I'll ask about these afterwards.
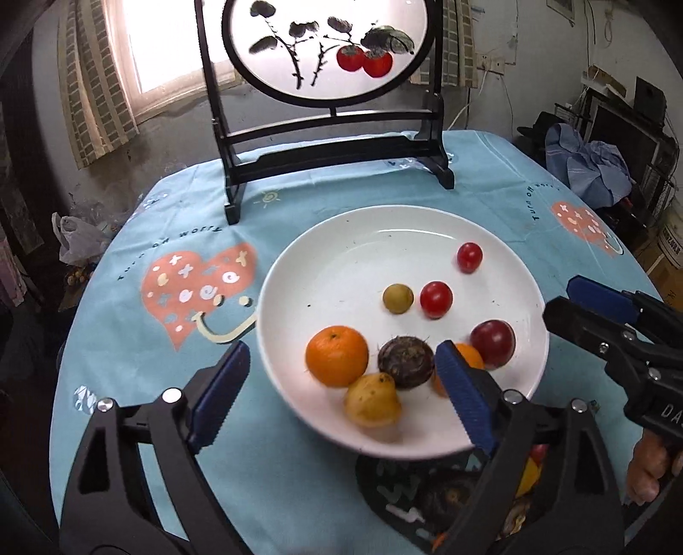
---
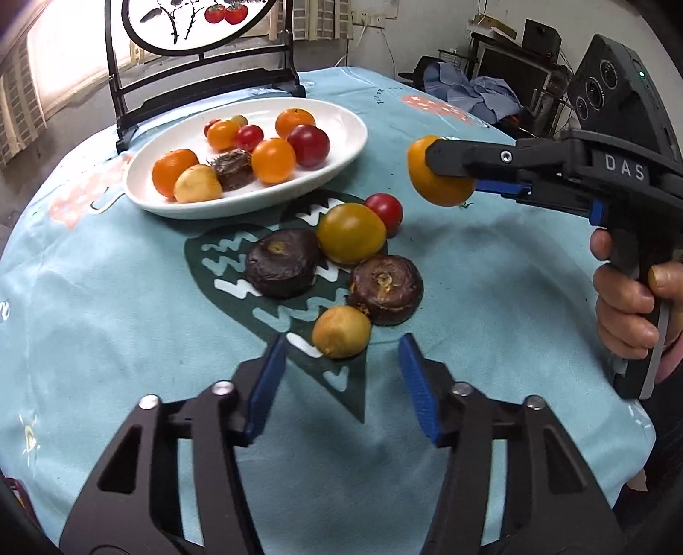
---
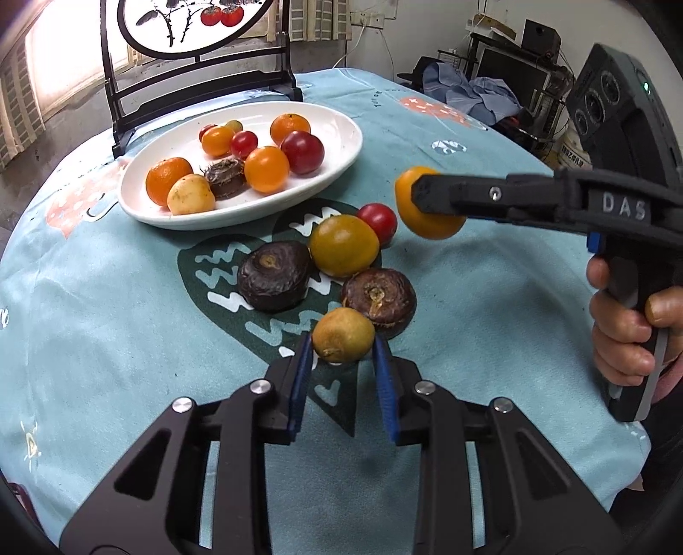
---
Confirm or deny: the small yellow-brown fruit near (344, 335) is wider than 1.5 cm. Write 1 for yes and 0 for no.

1

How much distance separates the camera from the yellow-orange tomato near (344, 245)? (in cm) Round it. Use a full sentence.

Along the camera's viewing axis, the yellow-orange tomato near (344, 245) is 15 cm out.

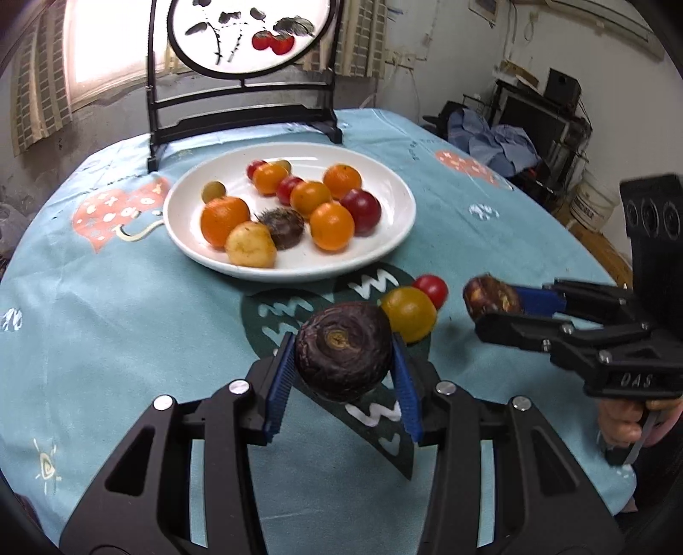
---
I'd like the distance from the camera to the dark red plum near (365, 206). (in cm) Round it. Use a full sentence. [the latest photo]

The dark red plum near (365, 206) lies at roughly 23 cm from the camera.

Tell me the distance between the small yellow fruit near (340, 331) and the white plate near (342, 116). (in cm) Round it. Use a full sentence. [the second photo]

The white plate near (342, 116) lies at a distance from the small yellow fruit near (340, 331) of about 26 cm.

